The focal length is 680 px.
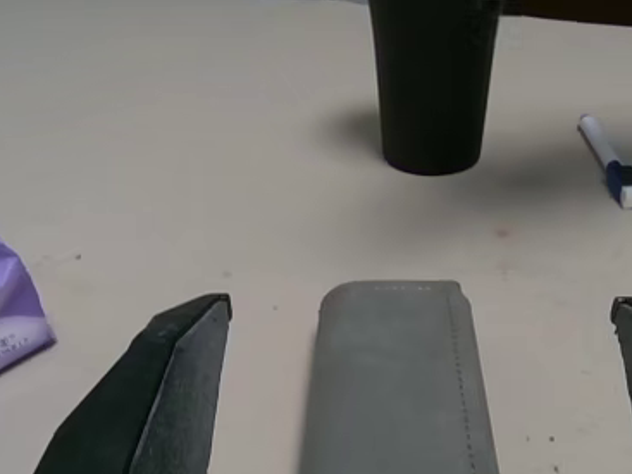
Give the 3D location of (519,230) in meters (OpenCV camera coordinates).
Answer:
(0.104, -0.003, 0.339)

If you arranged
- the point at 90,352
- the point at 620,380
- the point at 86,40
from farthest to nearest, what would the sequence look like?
the point at 86,40
the point at 90,352
the point at 620,380

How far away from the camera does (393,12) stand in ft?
1.18

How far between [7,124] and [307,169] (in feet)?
0.78

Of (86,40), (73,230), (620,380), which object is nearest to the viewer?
(620,380)

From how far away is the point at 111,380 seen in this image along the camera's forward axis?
0.09 metres

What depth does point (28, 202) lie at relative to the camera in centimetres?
39.7

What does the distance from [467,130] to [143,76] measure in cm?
31.0

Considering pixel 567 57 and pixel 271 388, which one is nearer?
pixel 271 388

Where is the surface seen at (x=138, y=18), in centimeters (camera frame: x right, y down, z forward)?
(-19.7, -24.4, 76.9)

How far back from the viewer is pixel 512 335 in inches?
10.68

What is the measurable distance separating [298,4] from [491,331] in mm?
597

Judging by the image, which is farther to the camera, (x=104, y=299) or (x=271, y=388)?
(x=104, y=299)

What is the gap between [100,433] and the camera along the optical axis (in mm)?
81

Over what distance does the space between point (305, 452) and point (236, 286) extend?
12.2 centimetres

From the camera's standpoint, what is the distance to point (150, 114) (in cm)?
50.7

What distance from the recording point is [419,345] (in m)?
0.23

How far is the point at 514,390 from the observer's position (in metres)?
0.24

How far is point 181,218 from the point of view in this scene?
0.37 m

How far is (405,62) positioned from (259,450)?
0.23 m

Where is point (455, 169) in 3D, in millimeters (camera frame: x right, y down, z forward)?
(83, -40, 399)

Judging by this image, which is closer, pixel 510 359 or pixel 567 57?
pixel 510 359

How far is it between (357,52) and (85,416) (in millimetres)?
562
